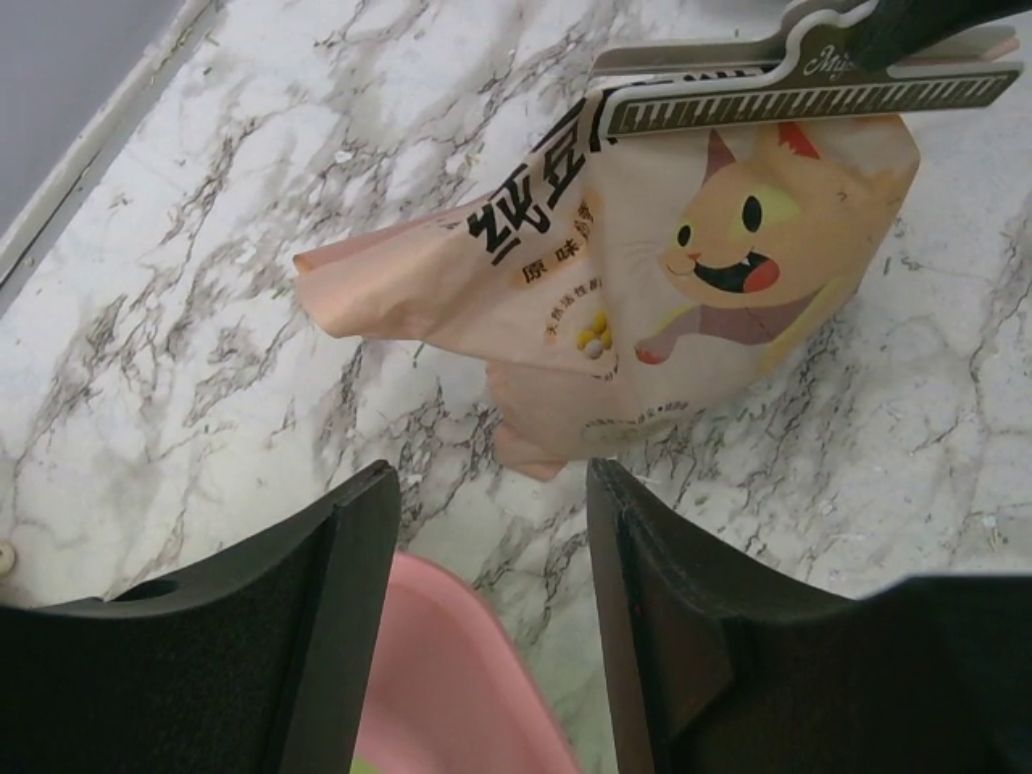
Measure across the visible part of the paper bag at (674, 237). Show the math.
Actual span ≈ 17.7 cm
Opposite edges: (465, 353), (894, 116)
Apparent span = √((894 − 465)² + (353 − 116)²) = 490 px
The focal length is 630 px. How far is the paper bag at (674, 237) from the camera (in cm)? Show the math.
Depth = focal length × actual span ÷ apparent span = 630 × 17.7 ÷ 490 = 22.8 cm
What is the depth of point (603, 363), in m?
0.228
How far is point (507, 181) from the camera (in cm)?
19.6
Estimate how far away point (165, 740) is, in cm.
5.6
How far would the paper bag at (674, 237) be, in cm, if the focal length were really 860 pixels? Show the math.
Depth = focal length × actual span ÷ apparent span = 860 × 17.7 ÷ 490 = 31.1 cm
